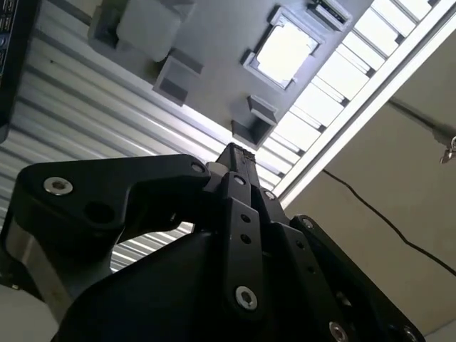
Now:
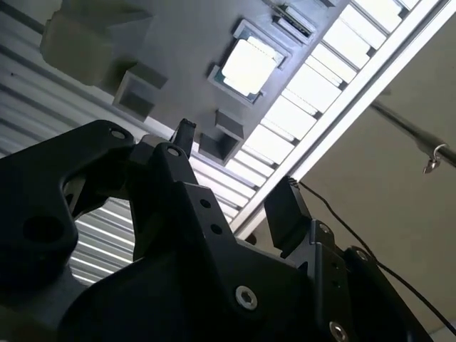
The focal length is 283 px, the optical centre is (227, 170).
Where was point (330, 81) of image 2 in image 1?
[359, 68]
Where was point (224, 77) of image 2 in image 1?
[258, 63]
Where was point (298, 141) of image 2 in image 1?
[325, 128]
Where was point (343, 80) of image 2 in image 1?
[371, 68]
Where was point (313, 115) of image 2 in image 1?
[341, 102]
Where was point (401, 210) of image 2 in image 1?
[406, 206]
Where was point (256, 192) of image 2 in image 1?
[281, 179]
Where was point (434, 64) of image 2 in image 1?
[441, 60]
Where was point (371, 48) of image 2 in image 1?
[400, 35]
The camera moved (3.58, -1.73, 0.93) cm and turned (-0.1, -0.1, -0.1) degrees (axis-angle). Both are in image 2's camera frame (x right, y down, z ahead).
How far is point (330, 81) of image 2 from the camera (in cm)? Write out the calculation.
Same point in image 1: (359, 68)
Lens distortion: small
Without the rotation = (359, 68) rotated by (0.1, 0.1, 0.1) degrees = (360, 68)
Disparity in x = 360 - 330 = 30 px
Pixels from centre = 360 - 227 = 133 px
Depth = (focal length * move right - pixels from centre * move ahead) / disparity = (283 * 3.58 - 133 * 0.93) / 30 = (1013.14 - 123.69) / 30 = 889.45 / 30 = 29.6 cm
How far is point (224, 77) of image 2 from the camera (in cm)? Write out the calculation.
Same point in image 1: (258, 63)
Lens distortion: small
Without the rotation = (258, 63) rotated by (0.1, 0.1, 0.1) degrees = (259, 62)
Disparity in x = 259 - 224 = 35 px
Pixels from centre = 259 - 227 = 32 px
Depth = (focal length * move right - pixels from centre * move ahead) / disparity = (283 * 3.58 - 32 * 0.93) / 35 = (1013.14 - 29.76) / 35 = 983.38 / 35 = 28.1 cm
